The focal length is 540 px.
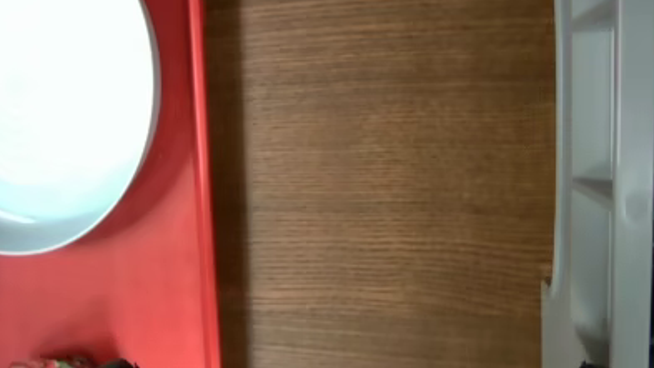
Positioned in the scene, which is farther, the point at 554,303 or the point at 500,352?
the point at 500,352

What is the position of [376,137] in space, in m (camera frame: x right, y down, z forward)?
(0.024, -0.022, 0.253)

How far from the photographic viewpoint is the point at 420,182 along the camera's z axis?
9.86 inches

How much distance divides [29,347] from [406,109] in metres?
0.260

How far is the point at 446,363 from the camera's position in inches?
10.20

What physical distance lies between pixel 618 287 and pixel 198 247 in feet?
0.671

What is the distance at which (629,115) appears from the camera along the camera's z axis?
13.1 cm

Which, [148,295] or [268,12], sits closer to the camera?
[268,12]

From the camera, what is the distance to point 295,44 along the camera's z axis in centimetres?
25.7

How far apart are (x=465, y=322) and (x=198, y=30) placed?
0.184m

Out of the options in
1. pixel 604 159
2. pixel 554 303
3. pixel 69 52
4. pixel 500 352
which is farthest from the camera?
pixel 69 52

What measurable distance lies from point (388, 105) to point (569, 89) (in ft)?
0.282

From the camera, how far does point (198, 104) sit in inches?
10.06

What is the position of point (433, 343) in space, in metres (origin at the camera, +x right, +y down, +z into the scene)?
(0.052, 0.078, 0.259)

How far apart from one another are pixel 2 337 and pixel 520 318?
29.6 cm

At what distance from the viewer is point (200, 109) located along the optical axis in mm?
256

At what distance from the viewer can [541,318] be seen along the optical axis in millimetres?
243

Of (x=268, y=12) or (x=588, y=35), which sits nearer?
(x=588, y=35)

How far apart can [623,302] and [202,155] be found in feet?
0.620

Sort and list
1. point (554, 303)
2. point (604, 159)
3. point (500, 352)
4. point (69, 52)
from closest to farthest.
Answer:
point (604, 159)
point (554, 303)
point (500, 352)
point (69, 52)

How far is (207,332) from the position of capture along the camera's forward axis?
0.289m

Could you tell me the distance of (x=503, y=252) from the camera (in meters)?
0.244

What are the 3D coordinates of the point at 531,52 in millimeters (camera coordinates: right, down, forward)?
(89, -57, 229)
